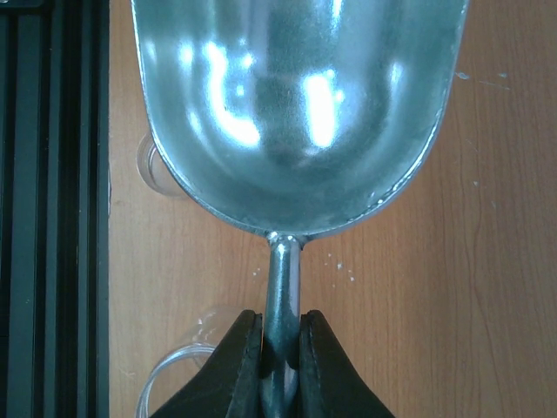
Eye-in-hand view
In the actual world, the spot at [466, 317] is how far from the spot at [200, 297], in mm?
Looks like 231 mm.

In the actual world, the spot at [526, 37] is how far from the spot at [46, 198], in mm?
Looks like 462 mm.

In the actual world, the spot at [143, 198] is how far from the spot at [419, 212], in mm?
Looks like 241 mm.

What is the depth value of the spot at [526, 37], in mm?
Approximately 318 mm.

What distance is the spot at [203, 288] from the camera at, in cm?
I'd say 28.9 cm.

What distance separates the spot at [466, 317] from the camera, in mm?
About 295 mm from the camera.

